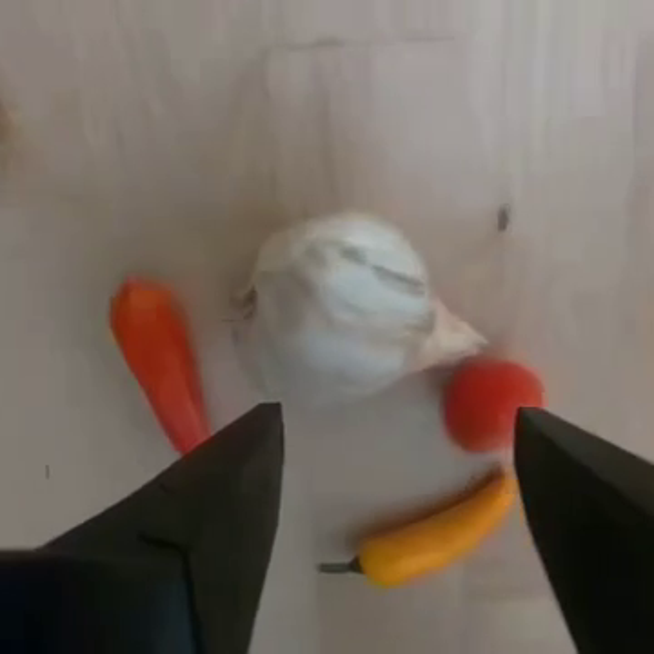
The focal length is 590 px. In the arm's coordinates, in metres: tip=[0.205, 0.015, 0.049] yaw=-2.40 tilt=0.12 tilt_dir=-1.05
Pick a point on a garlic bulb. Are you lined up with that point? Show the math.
Garlic bulb: pixel (346, 311)
Where the gripper would land: (394, 394)
Gap right in the image ≈ -0.011 m
Gap up in the image ≈ 0.019 m
Image right, in the arm's axes = (cos(yaw), sin(yaw)) = (cos(-2.40), sin(-2.40)) = (-0.737, -0.675)
Image up, in the arm's axes = (-sin(yaw), cos(yaw)) = (0.675, -0.737)
Move = gap right × image right + gap up × image up = -0.011 × (-0.737, -0.675) + 0.019 × (0.675, -0.737) = (0.021, -0.007) m
New position = tip + move = (0.205, 0.015) + (0.021, -0.007) = (0.226, 0.008) m
Distance to move = √(0.021² + (-0.007)²) = 0.022 m
Lined up (within 0.02 m)? 0.022 ≥ 0.02, so no
